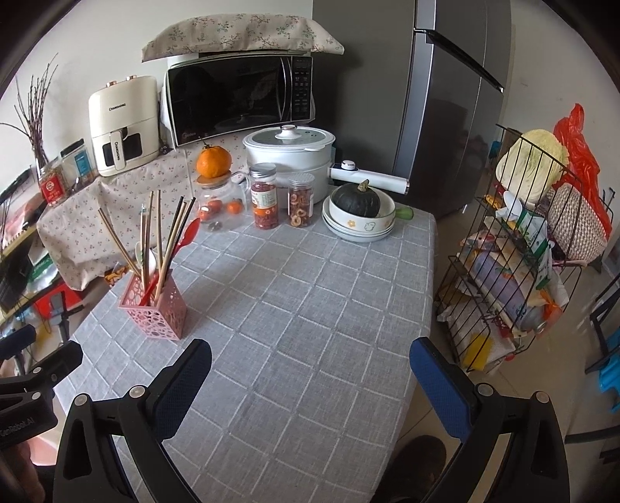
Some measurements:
**Straight-line distance, the orange at x=214, y=161 to the red spoon at x=189, y=235?**
0.228 meters

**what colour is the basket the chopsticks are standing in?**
pink

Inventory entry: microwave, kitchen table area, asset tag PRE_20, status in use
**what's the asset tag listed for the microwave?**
PRE_20

**Need depth of the squash at x=357, y=199 from the camera.**
0.466 meters

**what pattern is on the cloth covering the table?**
It has a grid of pale lines forming squares.

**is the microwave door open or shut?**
The microwave door is shut.

**please estimate depth for the white pot at x=291, y=153**
0.478 meters

